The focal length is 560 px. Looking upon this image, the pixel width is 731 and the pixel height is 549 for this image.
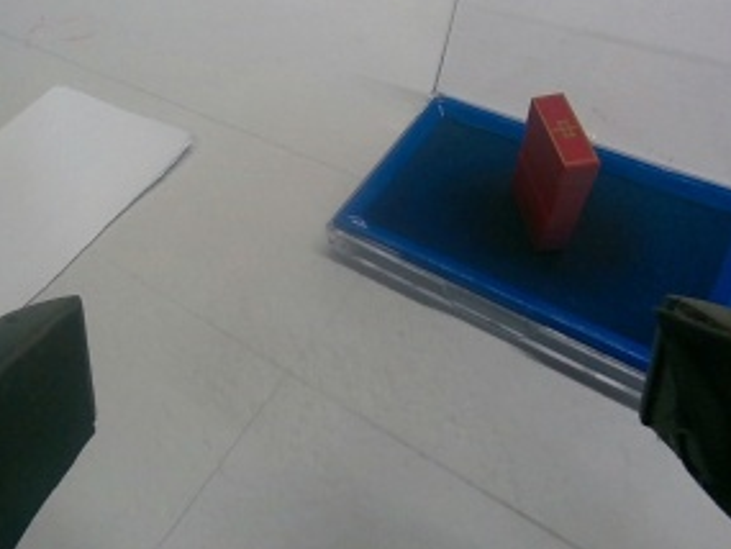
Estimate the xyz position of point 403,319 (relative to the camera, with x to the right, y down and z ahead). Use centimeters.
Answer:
(1.4, 1.7, 20.9)

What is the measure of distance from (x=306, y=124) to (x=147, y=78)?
0.104m

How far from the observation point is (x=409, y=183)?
0.226m

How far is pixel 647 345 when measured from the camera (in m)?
0.182

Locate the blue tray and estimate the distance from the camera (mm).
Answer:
(439, 188), 224 mm

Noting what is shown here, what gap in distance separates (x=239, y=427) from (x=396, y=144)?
0.423 feet

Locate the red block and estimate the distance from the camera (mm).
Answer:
[555,170], 177 mm

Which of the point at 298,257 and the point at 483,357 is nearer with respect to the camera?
the point at 483,357

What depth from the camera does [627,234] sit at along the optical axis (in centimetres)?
20.7

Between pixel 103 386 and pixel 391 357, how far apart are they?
0.107 metres

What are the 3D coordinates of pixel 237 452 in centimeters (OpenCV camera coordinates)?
(-4.3, 6.0, 18.3)

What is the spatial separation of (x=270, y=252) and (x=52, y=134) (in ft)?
0.487

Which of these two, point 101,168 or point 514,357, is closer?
point 514,357

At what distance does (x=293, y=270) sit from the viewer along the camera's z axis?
22.3 cm

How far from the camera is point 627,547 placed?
164mm

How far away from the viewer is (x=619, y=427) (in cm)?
18.3

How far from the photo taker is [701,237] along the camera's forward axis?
205 mm

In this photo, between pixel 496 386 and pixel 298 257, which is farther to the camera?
pixel 298 257

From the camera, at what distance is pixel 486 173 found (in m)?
0.228
